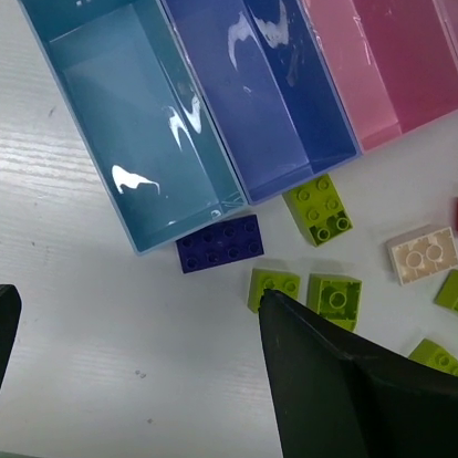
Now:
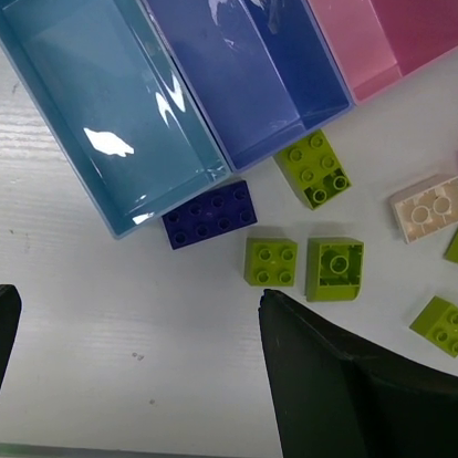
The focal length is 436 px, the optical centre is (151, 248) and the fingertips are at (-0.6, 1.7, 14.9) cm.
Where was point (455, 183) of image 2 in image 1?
[446, 233]
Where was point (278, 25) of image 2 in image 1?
[295, 79]
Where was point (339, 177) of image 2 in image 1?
[341, 219]
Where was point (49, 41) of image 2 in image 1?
[86, 74]
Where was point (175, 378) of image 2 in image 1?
[174, 399]
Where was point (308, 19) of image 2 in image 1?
[324, 75]
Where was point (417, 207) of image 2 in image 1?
[411, 252]
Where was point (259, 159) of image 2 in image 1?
[271, 196]
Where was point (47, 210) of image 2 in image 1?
[68, 226]
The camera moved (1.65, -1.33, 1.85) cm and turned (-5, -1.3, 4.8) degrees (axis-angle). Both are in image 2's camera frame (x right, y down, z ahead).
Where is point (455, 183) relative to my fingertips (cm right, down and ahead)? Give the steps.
Same point in image 1: (446, 233)
Lens distortion: small
With the camera's turn undone = (446, 233) rotated by (5, 1.3, -4.8) degrees = (460, 168)
Shift in y = 168 - 183 = -15 px
Pixels from centre = 168 - 248 = -80 px
Depth = (focal length * move down - pixels from centre * move ahead) / shift = (436 * (-1.33) - (-80) * 1.85) / (-15) = (-579.88 - (-148)) / (-15) = -431.88 / (-15) = 28.8 cm
Right of the camera ≈ 20.3 cm
Down from the camera ≈ -4.4 cm
From the fingertips = (right, down, depth) - fingertips = (20.3, -4.4, 28.8) - (-0.6, 1.7, 14.9) = (20.9, -6.1, 13.9) cm
Would closing now pinch that exact spot? no
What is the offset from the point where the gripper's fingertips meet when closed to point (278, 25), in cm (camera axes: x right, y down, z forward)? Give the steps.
Same point in image 1: (295, 79)
Lens distortion: small
With the camera's turn undone = (295, 79) rotated by (5, 1.3, -4.8) degrees = (295, 19)
Shift in x = 295 - 278 = 17 px
Pixels from centre = 295 - 151 = 144 px
Depth = (focal length * move right - pixels from centre * move ahead) / shift = (436 * 1.65 - 144 * 1.85) / 17 = (719.4 - 266.4) / 17 = 453 / 17 = 26.6 cm
Right of the camera = (x - centre x) * depth / focal length = (278 - 151) * 26.6 / 436 = 7.7 cm
Down from the camera = (y - centre y) * depth / focal length = (25 - 248) * 26.6 / 436 = -13.6 cm
From the fingertips = (right, down, depth) - fingertips = (7.7, -13.6, 26.6) - (-0.6, 1.7, 14.9) = (8.3, -15.3, 11.7) cm
Would closing now pinch that exact spot? no
